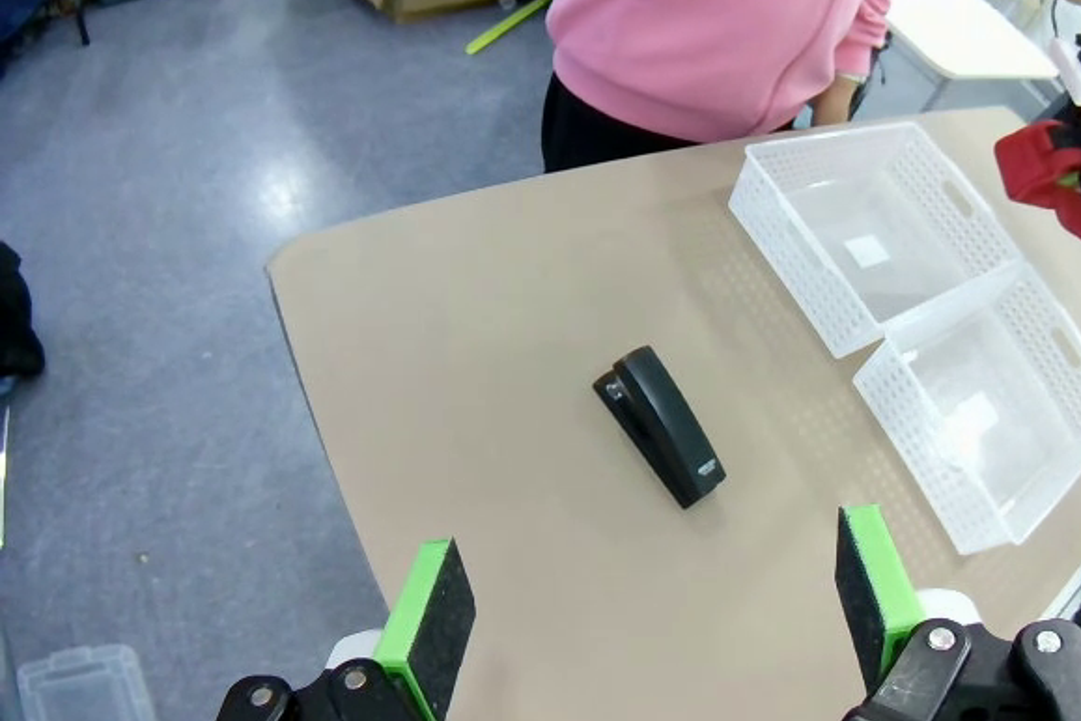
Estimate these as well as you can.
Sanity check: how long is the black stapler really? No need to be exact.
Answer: Lengthwise, the black stapler comes in at around 0.11 meters.
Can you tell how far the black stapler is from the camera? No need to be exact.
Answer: The image puts the black stapler at a depth of 0.47 meters.
